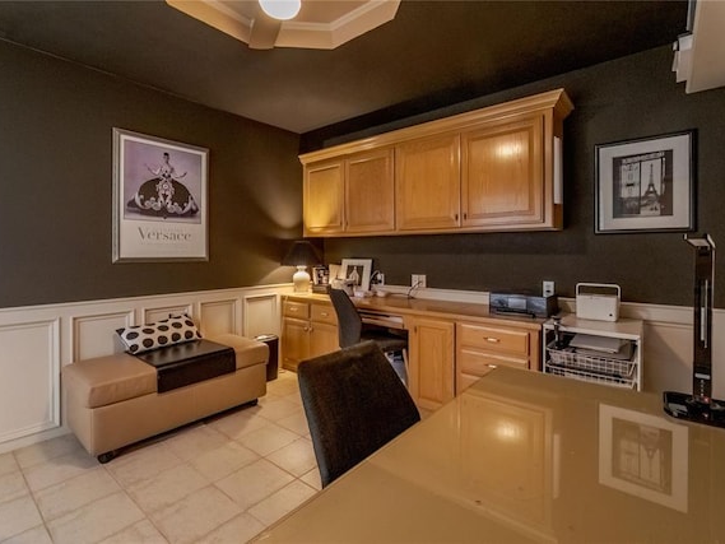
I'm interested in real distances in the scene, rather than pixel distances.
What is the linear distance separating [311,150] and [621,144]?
2.94 meters

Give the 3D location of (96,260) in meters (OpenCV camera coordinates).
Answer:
(-1.99, -0.09, 2.82)

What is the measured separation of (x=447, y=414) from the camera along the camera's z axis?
109 centimetres

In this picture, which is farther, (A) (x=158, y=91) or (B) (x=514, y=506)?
(A) (x=158, y=91)

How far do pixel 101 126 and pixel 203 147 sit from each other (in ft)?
2.60

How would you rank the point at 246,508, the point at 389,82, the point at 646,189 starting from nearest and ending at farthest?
the point at 246,508, the point at 646,189, the point at 389,82

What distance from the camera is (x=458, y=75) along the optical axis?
2.80 meters

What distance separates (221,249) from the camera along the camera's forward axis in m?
3.58

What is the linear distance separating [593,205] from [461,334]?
1.29 m

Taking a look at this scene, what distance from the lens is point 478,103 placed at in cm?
318

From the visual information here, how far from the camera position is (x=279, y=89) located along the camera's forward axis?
309 cm

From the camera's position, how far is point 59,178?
2629mm

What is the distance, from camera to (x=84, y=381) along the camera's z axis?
2296 mm

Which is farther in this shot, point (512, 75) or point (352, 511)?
point (512, 75)

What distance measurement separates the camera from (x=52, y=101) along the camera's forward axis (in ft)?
8.50

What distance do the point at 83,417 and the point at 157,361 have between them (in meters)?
0.50

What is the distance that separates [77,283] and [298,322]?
185 centimetres

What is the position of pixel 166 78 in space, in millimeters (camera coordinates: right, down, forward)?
(-1506, -1486, 2894)

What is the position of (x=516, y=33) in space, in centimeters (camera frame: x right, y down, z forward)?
(93, -144, 229)

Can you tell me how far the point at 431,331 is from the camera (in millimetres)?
2839

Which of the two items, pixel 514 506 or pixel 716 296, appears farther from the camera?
pixel 716 296

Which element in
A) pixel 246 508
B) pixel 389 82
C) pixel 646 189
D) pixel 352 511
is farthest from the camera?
pixel 389 82

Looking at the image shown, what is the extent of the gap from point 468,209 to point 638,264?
1.17 meters
